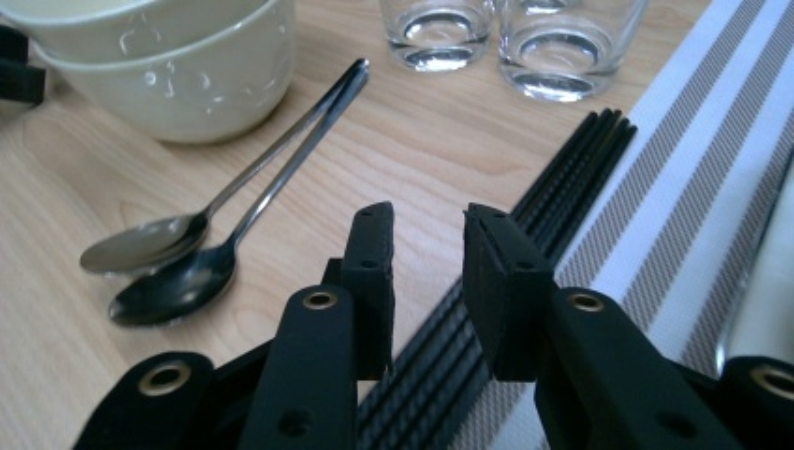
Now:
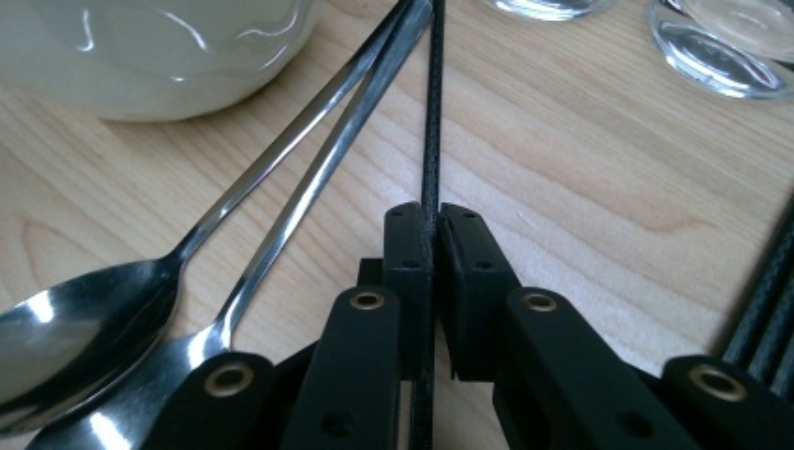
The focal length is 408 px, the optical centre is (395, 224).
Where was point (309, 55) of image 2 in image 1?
[288, 102]
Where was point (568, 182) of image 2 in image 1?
[441, 154]
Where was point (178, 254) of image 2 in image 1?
[208, 210]
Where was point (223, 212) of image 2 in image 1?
[235, 188]
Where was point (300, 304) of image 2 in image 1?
[277, 228]
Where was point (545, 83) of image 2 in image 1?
[432, 104]
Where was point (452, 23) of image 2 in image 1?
[378, 79]
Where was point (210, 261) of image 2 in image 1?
[226, 212]
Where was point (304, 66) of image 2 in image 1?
[286, 110]
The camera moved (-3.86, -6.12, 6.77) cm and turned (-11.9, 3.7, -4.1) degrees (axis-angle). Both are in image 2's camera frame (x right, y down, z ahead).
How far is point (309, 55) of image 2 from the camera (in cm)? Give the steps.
Match in image 1: (288, 102)
Lens distortion: small
Corrected for the turn = (288, 102) rotated by (11.9, -3.7, 4.1) degrees = (261, -11)
Shift in y = -11 − 55 = -66 px
Pixels from centre = -11 − 224 = -235 px
Depth = (focal length × move down − pixels from centre × move ahead) / shift = (408 × (-6.12) − (-235) × 6.77) / (-66) = (-2496.96 − (-1590.95)) / (-66) = -906.01 / (-66) = 13.7 cm
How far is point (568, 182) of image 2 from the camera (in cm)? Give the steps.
Match in image 1: (441, 154)
Lens distortion: small
Corrected for the turn = (441, 154) rotated by (11.9, -3.7, 4.1) degrees = (425, 66)
Shift in x = 425 − 568 = -143 px
Pixels from centre = 425 − 395 = 30 px
Depth = (focal length × move right − pixels from centre × move ahead) / shift = (408 × (-3.86) − 30 × 6.77) / (-143) = (-1574.88 − 203.1) / (-143) = -1777.98 / (-143) = 12.4 cm
